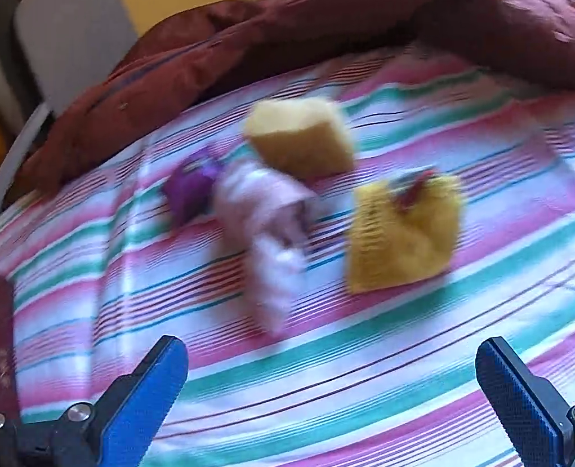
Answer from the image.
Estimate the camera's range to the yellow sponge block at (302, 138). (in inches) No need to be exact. I'd estimate 8 inches.
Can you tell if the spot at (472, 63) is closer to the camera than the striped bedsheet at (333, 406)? nope
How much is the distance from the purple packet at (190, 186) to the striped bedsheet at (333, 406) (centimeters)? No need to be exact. It's about 18 centimeters.
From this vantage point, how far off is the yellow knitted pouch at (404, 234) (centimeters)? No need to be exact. Around 17 centimeters.
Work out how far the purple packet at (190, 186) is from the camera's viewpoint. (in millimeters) It's roughly 254 millimeters from the lens.
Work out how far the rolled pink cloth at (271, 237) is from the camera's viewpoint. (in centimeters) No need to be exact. Looks like 19 centimeters.
